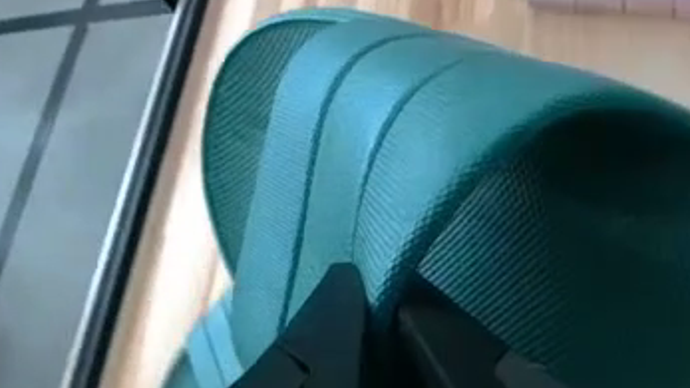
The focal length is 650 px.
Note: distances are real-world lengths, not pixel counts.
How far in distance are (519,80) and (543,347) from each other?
0.06 metres

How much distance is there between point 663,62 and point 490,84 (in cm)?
27.4

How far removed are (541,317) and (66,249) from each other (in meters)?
1.93

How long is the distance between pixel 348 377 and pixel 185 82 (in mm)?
646

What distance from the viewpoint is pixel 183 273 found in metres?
0.58

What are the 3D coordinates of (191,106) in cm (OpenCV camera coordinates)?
(-15.8, -9.0, 65.8)

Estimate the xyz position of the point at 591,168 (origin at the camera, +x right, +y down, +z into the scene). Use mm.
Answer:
(52, -6, 137)

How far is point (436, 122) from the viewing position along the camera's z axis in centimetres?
10.3

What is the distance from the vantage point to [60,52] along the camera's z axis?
7.305 ft

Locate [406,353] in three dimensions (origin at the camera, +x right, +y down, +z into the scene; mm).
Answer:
(8, 20, 80)

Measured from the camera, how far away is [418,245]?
94 millimetres

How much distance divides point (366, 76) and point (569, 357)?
0.07 metres

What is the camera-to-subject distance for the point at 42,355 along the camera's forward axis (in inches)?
68.56

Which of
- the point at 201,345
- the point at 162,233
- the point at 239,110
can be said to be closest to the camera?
the point at 239,110

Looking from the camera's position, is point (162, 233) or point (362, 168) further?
point (162, 233)

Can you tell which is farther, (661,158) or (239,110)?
(239,110)

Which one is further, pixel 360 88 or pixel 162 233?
pixel 162 233

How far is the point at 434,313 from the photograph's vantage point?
8.5cm

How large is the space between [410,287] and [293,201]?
44 mm

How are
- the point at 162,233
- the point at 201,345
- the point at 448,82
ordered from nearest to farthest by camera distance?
the point at 448,82
the point at 201,345
the point at 162,233

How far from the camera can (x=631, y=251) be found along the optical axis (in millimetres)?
138

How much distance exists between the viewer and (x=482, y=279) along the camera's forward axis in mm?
135

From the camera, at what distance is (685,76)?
0.33 meters
